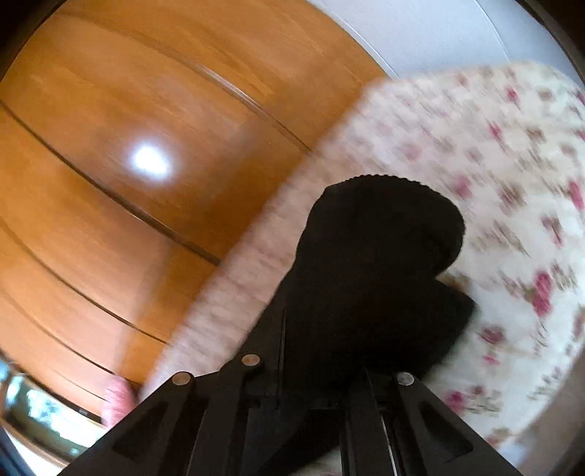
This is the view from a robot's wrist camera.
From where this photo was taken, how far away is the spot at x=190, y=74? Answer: 14.9 in.
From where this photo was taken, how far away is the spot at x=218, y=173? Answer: 20.3 in.
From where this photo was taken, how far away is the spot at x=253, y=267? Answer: 15.9 in.
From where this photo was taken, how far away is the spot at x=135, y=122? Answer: 15.3 in.
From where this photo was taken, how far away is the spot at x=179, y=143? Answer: 17.9 in.
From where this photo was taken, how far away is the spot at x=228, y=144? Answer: 19.3 in.
